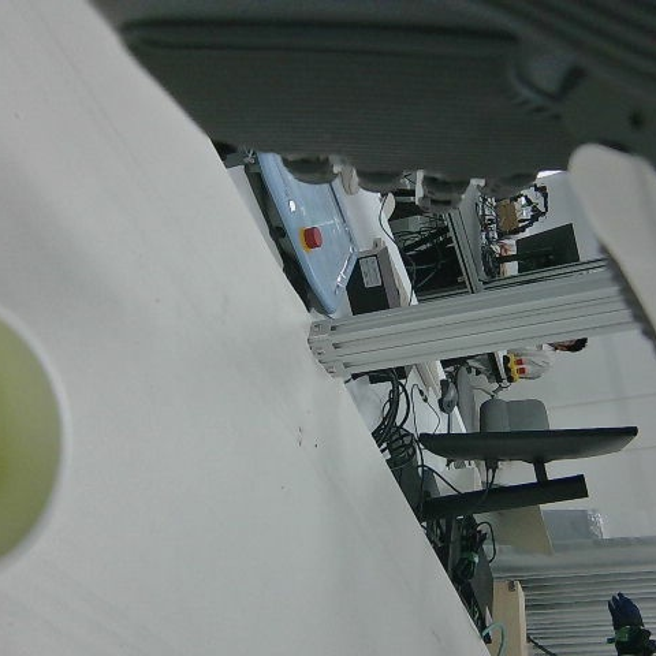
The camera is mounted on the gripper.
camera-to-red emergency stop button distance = 34.5 inches
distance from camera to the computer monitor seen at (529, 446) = 41.6 inches
